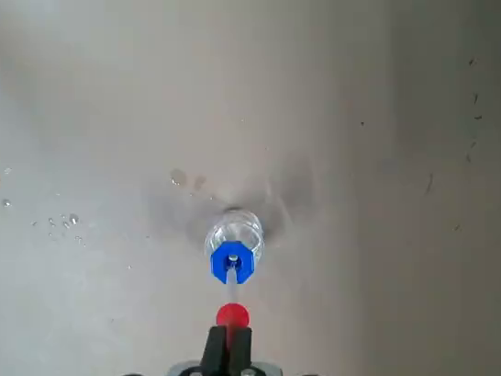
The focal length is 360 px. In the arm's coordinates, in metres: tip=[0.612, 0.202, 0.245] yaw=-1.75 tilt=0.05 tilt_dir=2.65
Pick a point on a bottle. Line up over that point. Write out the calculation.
Bottle: at (233, 245)
Going straight down, the gripper lands at: (244, 260)
Gap right in the image ≈ -0.008 m
Gap up in the image ≈ 0.012 m
Image right, in the arm's axes = (cos(yaw), sin(yaw)) = (cos(-1.75), sin(-1.75)) = (-0.178, -0.984)
Image up, in the arm's axes = (-sin(yaw), cos(yaw)) = (0.984, -0.178)
Move = gap right × image right + gap up × image up = -0.008 × (-0.178, -0.984) + 0.012 × (0.984, -0.178) = (0.013, 0.006) m
Goal = tip + move = (0.612, 0.202) + (0.013, 0.006) = (0.625, 0.208) m
Length of the move = √(0.013² + 0.006²) = 0.014 m
Lined up before the move (within 0.02 m)? 0.014 < 0.02, so yes
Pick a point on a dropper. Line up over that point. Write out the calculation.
Dropper: at (232, 316)
Going straight down, the gripper lands at: (244, 260)
Gap right in the image ≈ 0.000 m
Gap up in the image ≈ 0.008 m, ignoring height (the point only appears below the landing spot because of the viewpoint)
Image right, in the arm's axes = (cos(yaw), sin(yaw)) = (cos(-1.75), sin(-1.75)) = (-0.178, -0.984)
Image up, in the arm's axes = (-sin(yaw), cos(yaw)) = (0.984, -0.178)
Move = gap right × image right + gap up × image up = 0.000 × (-0.178, -0.984) + 0.008 × (0.984, -0.178) = (0.008, -0.001) m
Goal = tip + move = (0.612, 0.202) + (0.008, -0.001) = (0.620, 0.201) m
Length of the move = √(0.008² + (-0.001)²) = 0.008 m
Lined up before the move (within 0.02 m)? 0.008 < 0.02, so yes
